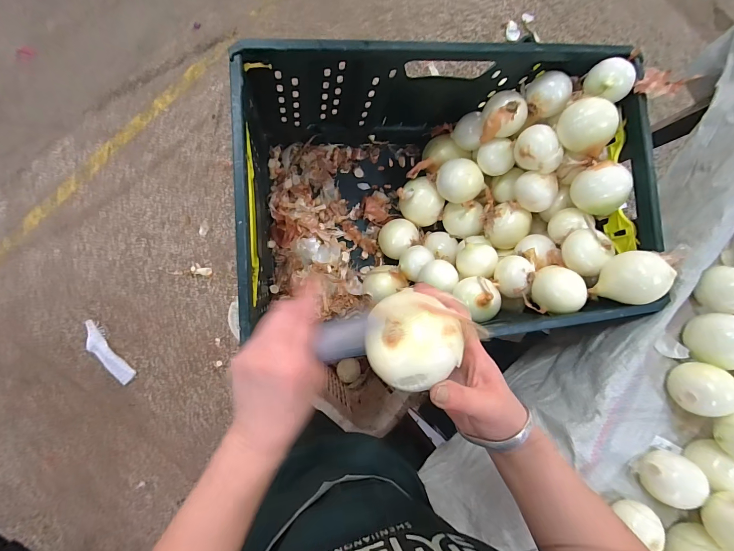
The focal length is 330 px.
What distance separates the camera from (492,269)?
55.7 centimetres

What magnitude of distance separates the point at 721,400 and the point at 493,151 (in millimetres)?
487

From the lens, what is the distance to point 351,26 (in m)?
1.36

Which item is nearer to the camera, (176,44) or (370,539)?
(370,539)

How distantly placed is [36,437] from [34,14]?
147.8cm

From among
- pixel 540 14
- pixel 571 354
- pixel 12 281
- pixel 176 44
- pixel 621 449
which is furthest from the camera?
pixel 540 14

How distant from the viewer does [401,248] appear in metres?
0.66

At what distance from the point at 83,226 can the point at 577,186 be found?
1475 millimetres

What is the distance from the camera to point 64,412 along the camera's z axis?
3.608 ft

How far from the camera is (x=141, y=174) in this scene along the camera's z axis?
1186 mm

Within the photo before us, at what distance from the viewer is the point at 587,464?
438 millimetres

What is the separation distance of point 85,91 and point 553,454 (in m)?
1.68

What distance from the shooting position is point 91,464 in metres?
1.09

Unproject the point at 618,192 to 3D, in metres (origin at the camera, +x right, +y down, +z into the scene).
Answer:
(0.372, -0.122, 0.489)

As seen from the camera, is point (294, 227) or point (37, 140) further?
point (37, 140)

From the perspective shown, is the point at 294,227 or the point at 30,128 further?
the point at 30,128

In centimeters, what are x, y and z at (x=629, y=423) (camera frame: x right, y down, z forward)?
(37.5, 21.1, 47.1)

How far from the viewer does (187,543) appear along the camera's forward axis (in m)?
0.25

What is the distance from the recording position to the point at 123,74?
123.3 cm

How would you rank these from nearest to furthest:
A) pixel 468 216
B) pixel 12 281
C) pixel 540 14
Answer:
pixel 468 216, pixel 12 281, pixel 540 14

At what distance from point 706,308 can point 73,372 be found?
1.66m

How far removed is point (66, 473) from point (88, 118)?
1.21 meters

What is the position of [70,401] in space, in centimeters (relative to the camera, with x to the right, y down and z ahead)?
(-99.6, 42.2, 110.8)
